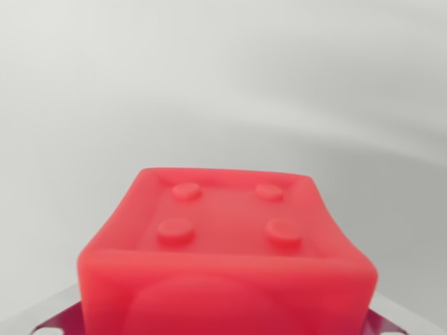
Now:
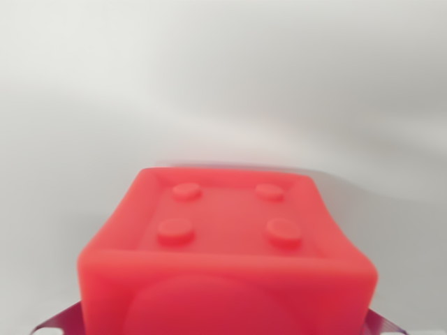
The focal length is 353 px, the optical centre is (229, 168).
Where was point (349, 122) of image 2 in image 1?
[288, 95]
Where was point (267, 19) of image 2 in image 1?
[244, 42]
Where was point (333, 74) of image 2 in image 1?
[278, 69]
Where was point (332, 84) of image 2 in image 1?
[278, 74]
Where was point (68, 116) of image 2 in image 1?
[141, 92]
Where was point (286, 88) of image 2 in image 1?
[254, 77]
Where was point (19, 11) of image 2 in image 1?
[119, 37]
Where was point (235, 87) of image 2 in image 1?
[228, 76]
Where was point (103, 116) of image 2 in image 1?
[159, 91]
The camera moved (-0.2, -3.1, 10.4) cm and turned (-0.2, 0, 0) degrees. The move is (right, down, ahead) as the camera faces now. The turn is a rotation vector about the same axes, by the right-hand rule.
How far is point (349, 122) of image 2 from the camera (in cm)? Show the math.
Same point in image 1: (288, 95)
Lens distortion: small
Without the rotation = (288, 95) rotated by (0.2, 0, 0) degrees = (288, 94)
Disparity in x = 288 - 349 = -61 px
Pixels from centre = 288 - 229 = 59 px
Depth = (focal length * move right - pixels from centre * move ahead) / disparity = (353 * (-0.2) - 59 * 10.4) / (-61) = (-70.6 - 613.6) / (-61) = -684.2 / (-61) = 11.2 cm
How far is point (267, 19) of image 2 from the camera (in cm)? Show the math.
Same point in image 1: (244, 42)
Lens distortion: small
Without the rotation = (244, 42) rotated by (0.2, 0, 0) degrees = (244, 41)
Disparity in x = 244 - 267 = -23 px
Pixels from centre = 244 - 229 = 15 px
Depth = (focal length * move right - pixels from centre * move ahead) / disparity = (353 * (-0.2) - 15 * 10.4) / (-23) = (-70.6 - 156) / (-23) = -226.6 / (-23) = 9.9 cm
